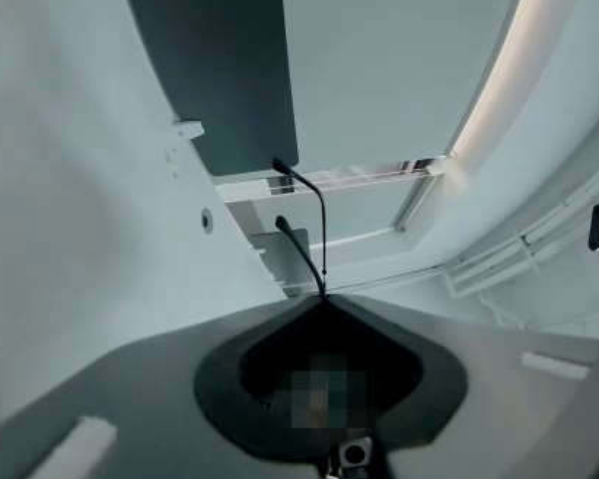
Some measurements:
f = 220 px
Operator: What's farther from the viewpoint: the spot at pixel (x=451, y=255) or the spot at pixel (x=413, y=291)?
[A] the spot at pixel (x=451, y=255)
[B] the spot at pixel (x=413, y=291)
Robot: [B] the spot at pixel (x=413, y=291)
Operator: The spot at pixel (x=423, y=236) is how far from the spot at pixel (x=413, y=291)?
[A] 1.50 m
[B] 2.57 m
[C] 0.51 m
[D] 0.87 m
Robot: [A] 1.50 m
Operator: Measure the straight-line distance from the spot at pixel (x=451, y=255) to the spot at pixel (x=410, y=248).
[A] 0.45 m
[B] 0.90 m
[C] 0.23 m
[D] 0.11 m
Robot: [B] 0.90 m
